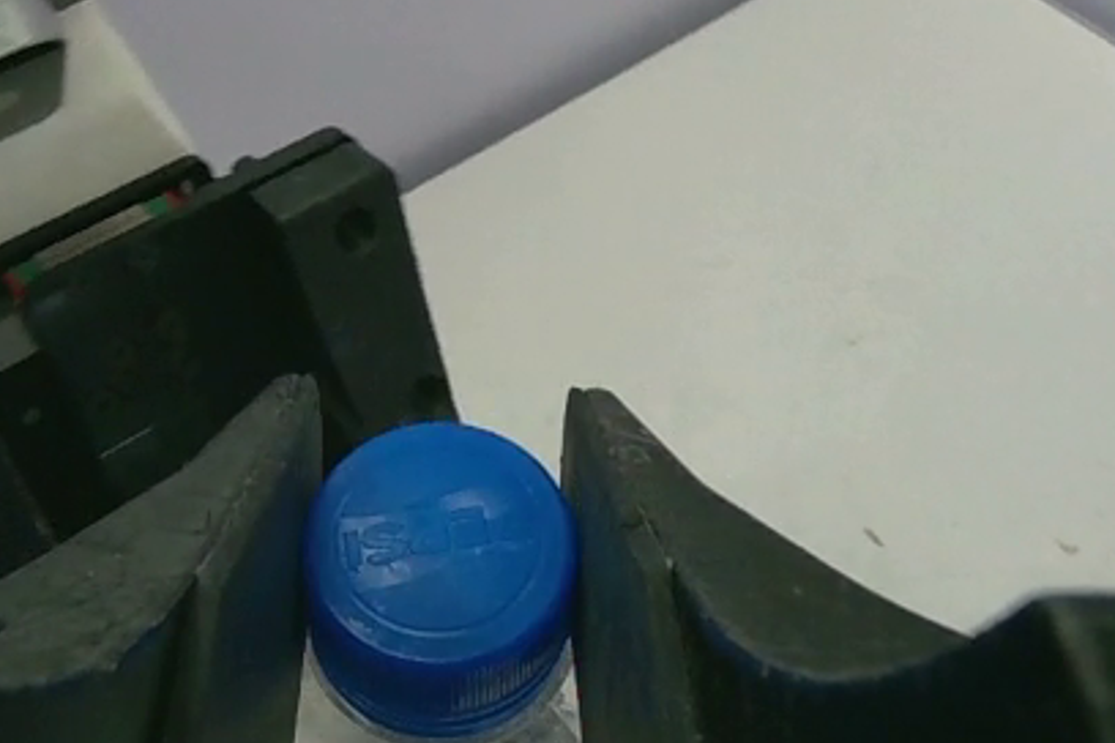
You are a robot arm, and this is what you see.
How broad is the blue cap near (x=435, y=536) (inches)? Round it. 1
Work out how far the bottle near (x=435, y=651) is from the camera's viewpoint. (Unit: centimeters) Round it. 12
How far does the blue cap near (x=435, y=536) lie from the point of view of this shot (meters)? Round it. 0.12
